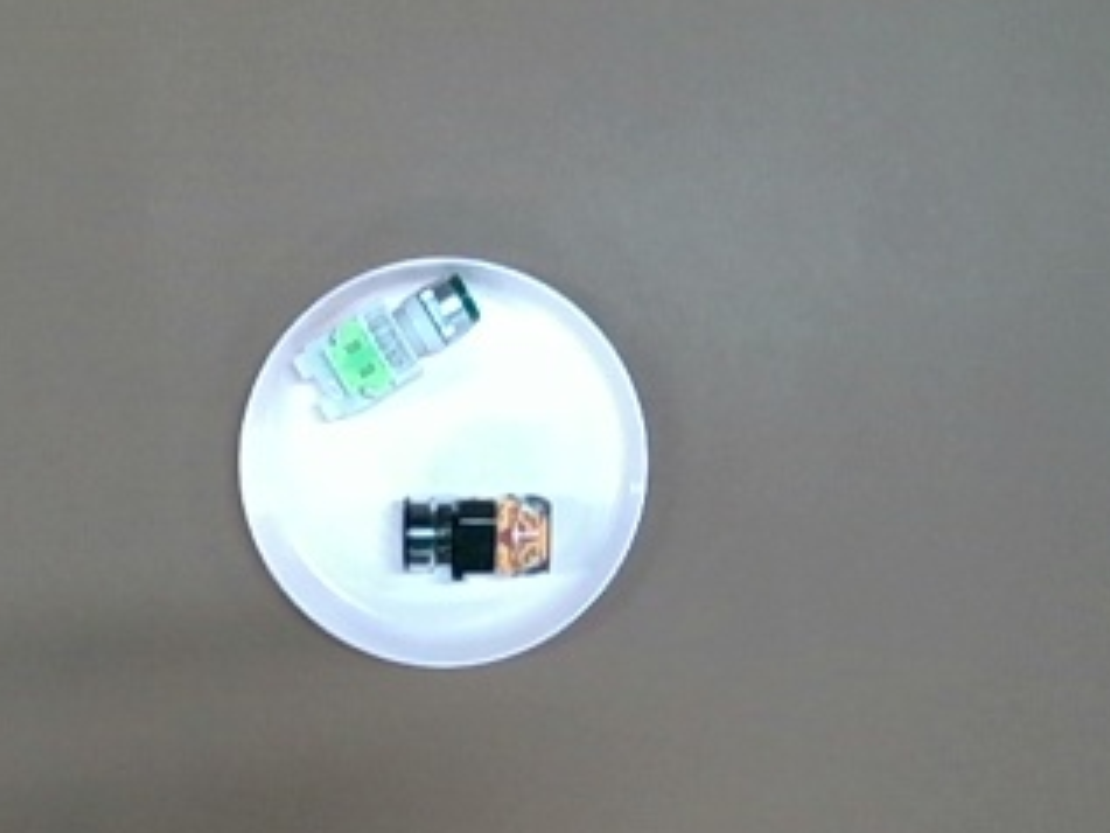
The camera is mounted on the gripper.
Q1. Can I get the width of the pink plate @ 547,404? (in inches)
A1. 7.3 inches

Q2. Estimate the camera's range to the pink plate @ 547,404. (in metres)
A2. 0.625 metres

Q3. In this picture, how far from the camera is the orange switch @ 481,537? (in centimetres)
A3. 62.8 centimetres

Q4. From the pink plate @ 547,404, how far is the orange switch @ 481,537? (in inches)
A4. 2.7 inches

